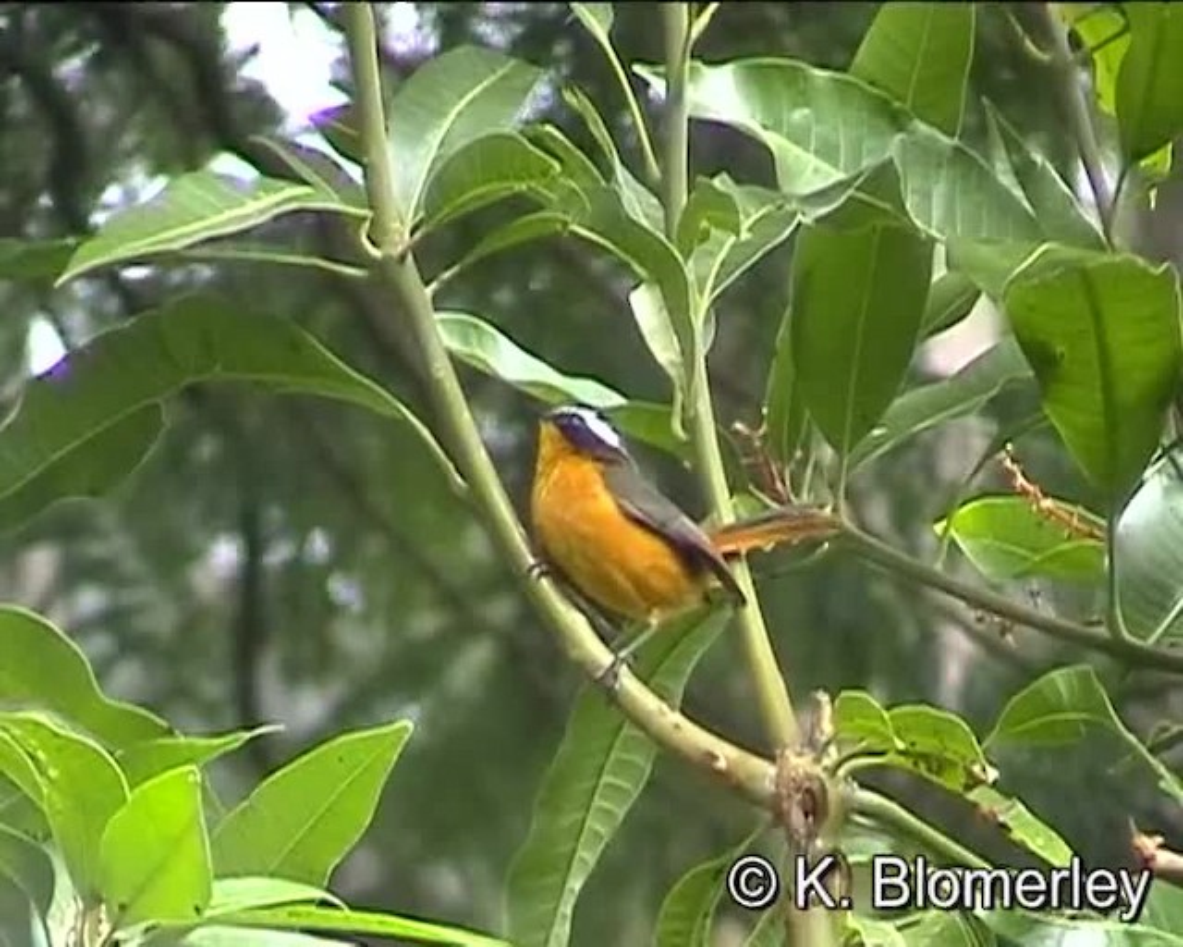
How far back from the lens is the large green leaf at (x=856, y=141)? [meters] 1.44 m
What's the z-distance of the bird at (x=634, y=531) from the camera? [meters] 1.51 m
